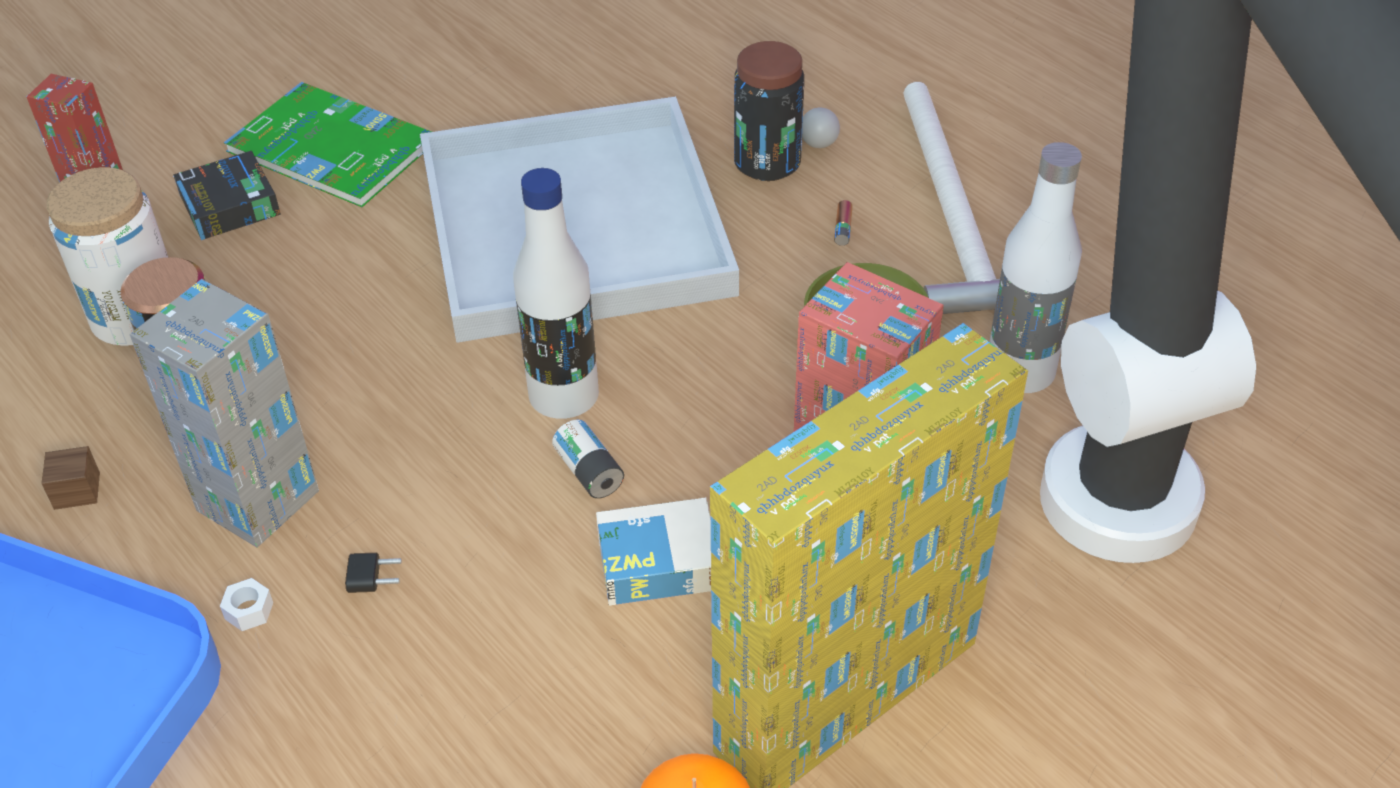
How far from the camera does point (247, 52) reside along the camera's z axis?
5.626ft

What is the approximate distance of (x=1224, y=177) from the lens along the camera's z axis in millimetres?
1037

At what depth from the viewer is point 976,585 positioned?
1114mm

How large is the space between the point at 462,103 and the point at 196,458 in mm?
579

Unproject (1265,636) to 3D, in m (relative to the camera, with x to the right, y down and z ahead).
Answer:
(0.419, 0.180, 1.181)

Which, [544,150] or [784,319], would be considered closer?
[784,319]

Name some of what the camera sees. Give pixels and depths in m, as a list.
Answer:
- box (857,556): 0.960 m

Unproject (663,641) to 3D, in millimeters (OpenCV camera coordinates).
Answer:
(-27, 184, 1185)

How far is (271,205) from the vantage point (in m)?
1.515

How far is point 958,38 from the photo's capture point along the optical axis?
5.632ft

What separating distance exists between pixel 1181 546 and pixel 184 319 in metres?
0.767

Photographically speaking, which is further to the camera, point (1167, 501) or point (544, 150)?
point (544, 150)

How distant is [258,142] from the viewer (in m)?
1.587

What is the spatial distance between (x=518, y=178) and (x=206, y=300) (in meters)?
0.463

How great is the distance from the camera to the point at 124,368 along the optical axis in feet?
4.554

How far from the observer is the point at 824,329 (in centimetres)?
118.3

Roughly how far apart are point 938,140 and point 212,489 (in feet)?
2.495

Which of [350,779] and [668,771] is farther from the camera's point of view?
[350,779]
